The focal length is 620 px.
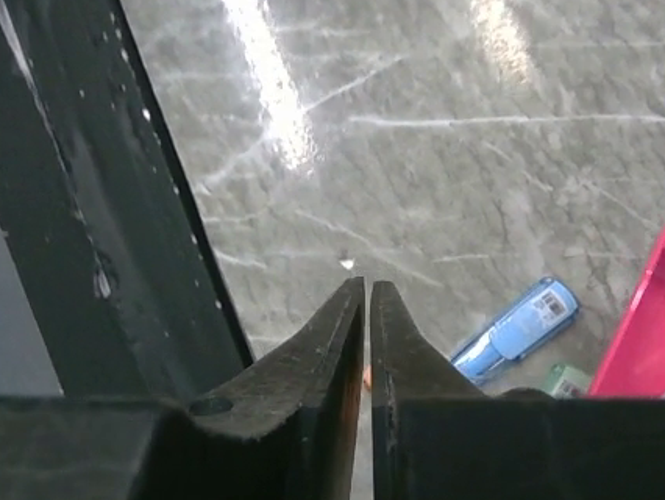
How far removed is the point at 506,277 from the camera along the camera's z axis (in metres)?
0.34

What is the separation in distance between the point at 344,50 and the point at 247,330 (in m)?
0.17

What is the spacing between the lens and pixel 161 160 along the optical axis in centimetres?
37.4

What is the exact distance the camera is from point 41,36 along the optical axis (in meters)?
0.38

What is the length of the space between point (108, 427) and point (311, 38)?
0.34 metres

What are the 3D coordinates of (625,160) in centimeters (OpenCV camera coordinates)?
(15.8, -4.8, 31.7)

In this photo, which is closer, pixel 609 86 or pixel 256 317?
pixel 609 86

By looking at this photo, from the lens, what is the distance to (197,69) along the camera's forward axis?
0.37 metres

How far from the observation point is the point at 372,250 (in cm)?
35.1

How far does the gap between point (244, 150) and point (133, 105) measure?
74 mm

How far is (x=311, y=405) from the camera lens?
0.08 metres

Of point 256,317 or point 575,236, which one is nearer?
point 575,236

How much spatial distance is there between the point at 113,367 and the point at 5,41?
0.690 ft

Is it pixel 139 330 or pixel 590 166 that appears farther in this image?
pixel 139 330

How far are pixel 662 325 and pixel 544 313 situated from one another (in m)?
0.10

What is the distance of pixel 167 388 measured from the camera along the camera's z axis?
0.38 meters

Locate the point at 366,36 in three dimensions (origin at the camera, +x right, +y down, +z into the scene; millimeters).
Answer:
(19, -121, 342)

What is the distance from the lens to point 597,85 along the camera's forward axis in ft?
1.04

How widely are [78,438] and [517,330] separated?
312 millimetres

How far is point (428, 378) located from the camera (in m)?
0.09

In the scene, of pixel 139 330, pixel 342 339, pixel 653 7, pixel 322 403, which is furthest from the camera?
pixel 139 330

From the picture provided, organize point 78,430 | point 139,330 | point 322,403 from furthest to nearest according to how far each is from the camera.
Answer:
point 139,330, point 322,403, point 78,430

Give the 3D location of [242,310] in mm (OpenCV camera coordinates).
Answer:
(-52, 35, 370)
